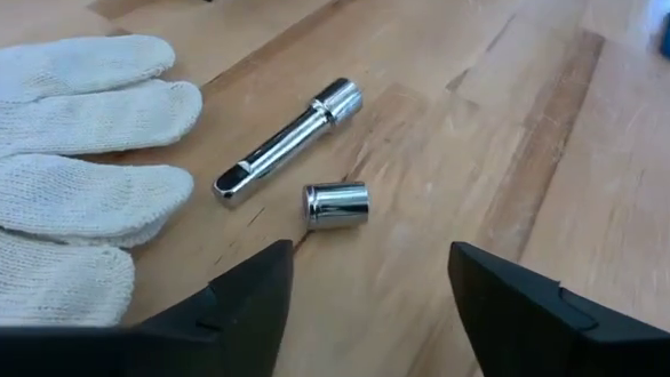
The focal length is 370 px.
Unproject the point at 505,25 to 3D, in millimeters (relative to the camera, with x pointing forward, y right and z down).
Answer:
(230, 107, -102)

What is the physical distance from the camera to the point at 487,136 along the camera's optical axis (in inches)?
6.67

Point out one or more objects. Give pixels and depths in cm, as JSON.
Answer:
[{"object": "small silver socket", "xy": [336, 206], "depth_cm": 12.6}, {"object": "silver extension bar", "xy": [284, 146], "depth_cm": 14.0}, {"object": "white glove", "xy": [61, 179], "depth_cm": 11.8}]

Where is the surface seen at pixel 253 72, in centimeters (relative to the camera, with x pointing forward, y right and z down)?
(17.6, -3.9, -5.5)

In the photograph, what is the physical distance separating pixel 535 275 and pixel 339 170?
0.085 m

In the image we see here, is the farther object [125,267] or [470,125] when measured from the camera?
[470,125]

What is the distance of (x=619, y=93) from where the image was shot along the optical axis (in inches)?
7.95

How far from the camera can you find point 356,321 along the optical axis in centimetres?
11.4

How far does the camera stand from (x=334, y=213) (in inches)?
4.97

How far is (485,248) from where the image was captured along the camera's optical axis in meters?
0.135

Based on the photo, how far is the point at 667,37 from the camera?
0.239 m

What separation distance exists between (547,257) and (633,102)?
0.128 metres

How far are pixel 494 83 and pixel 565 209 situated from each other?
7.8 centimetres

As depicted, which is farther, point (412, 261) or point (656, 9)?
point (656, 9)

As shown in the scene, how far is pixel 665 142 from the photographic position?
18.2 cm

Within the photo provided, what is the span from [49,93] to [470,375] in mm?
177

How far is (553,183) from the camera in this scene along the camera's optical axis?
0.516 feet

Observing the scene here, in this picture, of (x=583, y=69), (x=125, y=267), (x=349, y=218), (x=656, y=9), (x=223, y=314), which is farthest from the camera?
(x=656, y=9)
